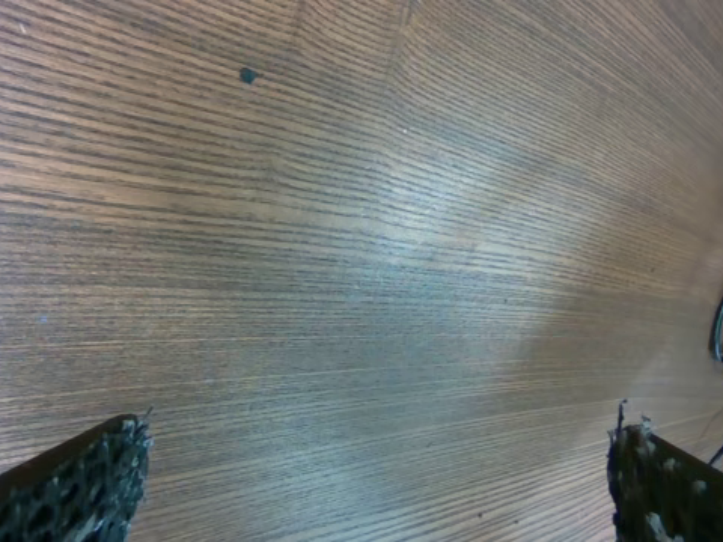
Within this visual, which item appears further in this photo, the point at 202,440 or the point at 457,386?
the point at 457,386

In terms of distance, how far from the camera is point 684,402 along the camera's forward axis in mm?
452

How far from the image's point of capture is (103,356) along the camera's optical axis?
14.3cm

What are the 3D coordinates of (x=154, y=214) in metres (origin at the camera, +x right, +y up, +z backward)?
(-0.058, 0.016, -0.140)

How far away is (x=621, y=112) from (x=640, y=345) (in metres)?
0.19

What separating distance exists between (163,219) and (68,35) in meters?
0.05

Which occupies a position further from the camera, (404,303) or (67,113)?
(404,303)

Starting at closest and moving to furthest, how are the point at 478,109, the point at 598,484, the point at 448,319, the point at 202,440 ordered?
the point at 202,440, the point at 478,109, the point at 448,319, the point at 598,484

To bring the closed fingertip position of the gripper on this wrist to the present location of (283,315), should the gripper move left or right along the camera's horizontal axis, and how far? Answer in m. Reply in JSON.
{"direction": "left", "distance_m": 0.031}

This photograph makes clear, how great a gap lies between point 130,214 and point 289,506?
0.13m

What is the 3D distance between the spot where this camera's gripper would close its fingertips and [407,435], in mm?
142

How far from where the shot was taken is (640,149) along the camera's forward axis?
0.28 metres

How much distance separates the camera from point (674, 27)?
0.854 feet

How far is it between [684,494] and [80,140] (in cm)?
14.6

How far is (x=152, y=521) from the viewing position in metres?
0.17

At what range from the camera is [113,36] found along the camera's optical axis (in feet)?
0.40

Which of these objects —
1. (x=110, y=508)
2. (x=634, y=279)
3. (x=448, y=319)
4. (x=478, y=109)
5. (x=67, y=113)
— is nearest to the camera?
(x=110, y=508)

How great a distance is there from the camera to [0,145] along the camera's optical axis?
11.7cm

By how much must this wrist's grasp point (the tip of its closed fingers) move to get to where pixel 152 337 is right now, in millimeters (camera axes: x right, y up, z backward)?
(-66, 14, -54)

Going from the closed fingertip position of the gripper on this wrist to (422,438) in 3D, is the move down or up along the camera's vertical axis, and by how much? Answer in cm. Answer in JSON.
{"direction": "down", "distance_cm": 4.8}

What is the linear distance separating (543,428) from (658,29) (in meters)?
0.24

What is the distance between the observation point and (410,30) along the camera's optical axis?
6.63 inches

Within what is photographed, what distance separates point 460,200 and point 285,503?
144 mm

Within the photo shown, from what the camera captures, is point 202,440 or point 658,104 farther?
point 658,104

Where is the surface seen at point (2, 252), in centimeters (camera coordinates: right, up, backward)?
(-8.8, 0.5, -12.3)

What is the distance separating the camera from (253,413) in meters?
0.18

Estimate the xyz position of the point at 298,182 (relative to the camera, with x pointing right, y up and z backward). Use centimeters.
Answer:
(-2.0, 2.9, -16.2)
